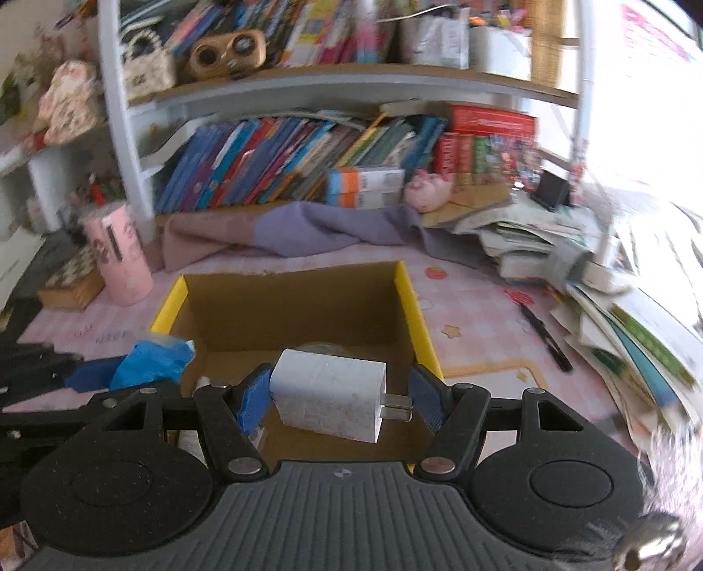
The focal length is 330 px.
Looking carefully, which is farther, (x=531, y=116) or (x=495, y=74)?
(x=531, y=116)

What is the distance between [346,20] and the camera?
469mm

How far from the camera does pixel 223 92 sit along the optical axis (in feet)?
1.92

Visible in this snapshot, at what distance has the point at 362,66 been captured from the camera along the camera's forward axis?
1.561 feet

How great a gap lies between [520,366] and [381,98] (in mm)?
689

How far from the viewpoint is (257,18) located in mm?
461

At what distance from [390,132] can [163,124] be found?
1.911ft

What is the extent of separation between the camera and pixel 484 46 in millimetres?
417

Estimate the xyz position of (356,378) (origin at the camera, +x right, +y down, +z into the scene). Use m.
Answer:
(0.006, 0.034, 0.128)

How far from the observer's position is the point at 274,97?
2.358 feet

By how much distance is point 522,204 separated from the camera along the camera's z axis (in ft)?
1.75

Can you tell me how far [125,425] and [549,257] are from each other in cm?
53.0

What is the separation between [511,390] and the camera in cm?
33.0

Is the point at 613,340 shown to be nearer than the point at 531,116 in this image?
Yes

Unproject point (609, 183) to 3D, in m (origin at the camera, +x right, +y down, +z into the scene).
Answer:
(0.950, -0.389, 0.822)

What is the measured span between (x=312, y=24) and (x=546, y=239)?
0.58 m

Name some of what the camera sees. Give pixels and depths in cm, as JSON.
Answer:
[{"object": "black pen", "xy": [545, 334], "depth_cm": 38.5}, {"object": "white charger plug", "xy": [327, 400], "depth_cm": 12.4}]

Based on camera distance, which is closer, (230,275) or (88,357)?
(230,275)
